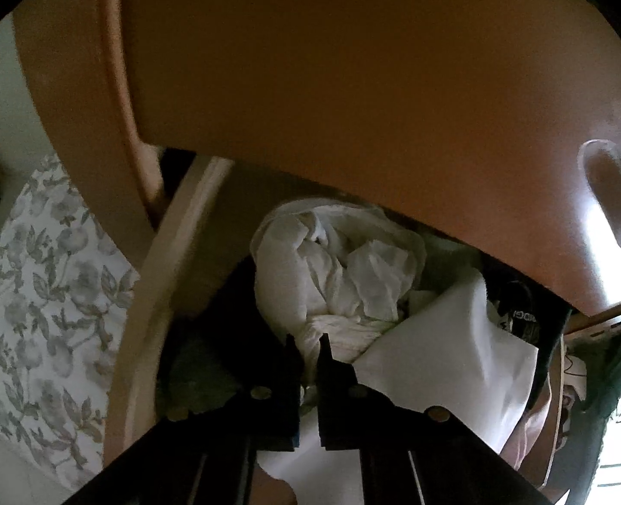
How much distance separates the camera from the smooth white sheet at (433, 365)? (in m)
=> ~0.127 m
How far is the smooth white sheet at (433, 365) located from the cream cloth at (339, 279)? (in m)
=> ~0.074 m
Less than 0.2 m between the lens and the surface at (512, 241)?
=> yep
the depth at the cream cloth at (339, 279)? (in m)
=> ~0.146 m
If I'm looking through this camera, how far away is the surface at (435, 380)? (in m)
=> ~0.123 m
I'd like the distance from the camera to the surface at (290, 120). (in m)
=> ~0.066 m
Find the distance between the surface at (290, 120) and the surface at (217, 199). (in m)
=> ~0.126 m
